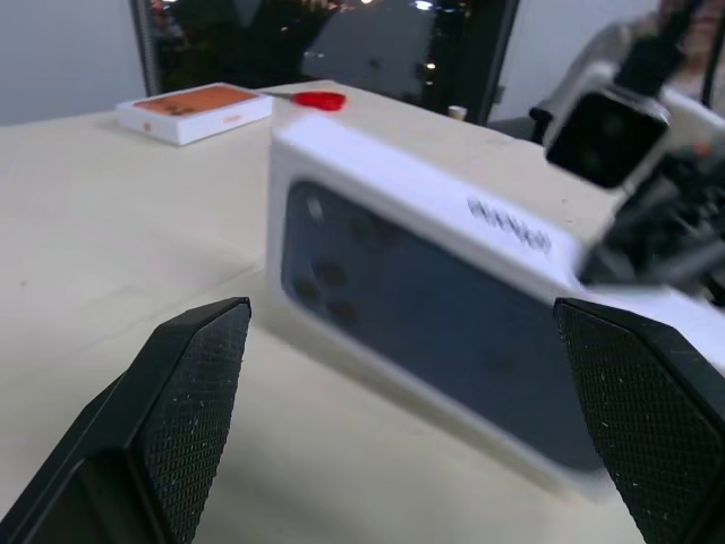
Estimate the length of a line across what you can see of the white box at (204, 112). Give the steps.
Physical span: about 19.8 cm
Opposite edges: (129, 128), (272, 98)
Span in the image = sqrt((272 - 129)^2 + (128 - 98)^2) = 146 px
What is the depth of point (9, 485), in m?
0.177
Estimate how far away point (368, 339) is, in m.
0.214
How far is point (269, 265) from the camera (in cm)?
22.3
